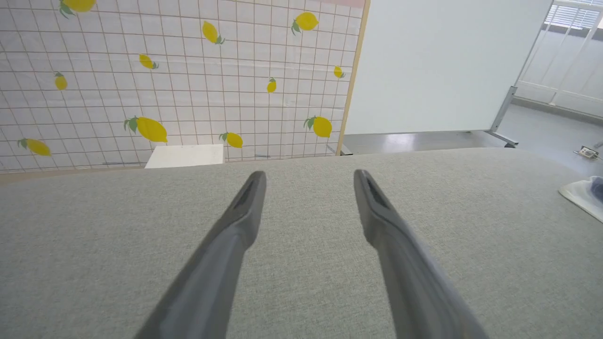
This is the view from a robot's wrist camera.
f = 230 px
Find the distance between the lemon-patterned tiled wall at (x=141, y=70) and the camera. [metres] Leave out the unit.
0.656

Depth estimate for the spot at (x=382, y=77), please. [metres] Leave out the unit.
1.064

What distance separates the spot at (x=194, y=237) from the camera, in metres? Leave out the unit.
0.222

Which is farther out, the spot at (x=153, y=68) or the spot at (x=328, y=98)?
spot at (x=328, y=98)

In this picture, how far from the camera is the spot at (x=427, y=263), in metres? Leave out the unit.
0.065

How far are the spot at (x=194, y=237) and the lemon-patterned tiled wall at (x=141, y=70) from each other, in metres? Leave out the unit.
0.655

